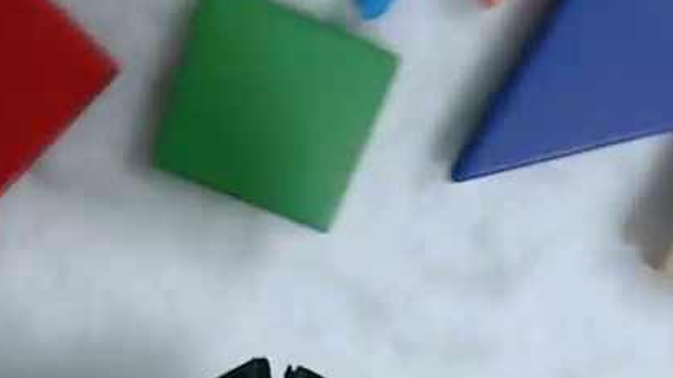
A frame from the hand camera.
Where along the depth axis is the green square at x=276, y=102, counting from the camera?
1) 0.271 m 2) 0.545 m 3) 0.135 m 4) 1.094 m
Answer: 3
I'd like the distance from the camera to the purple triangle at x=608, y=55.
1) 0.279 m 2) 0.132 m 3) 0.590 m 4) 1.250 m
Answer: 2
Is the green square at x=276, y=102 more than 0.02 m wide, edge to edge?
1) Yes 2) No
Answer: 1
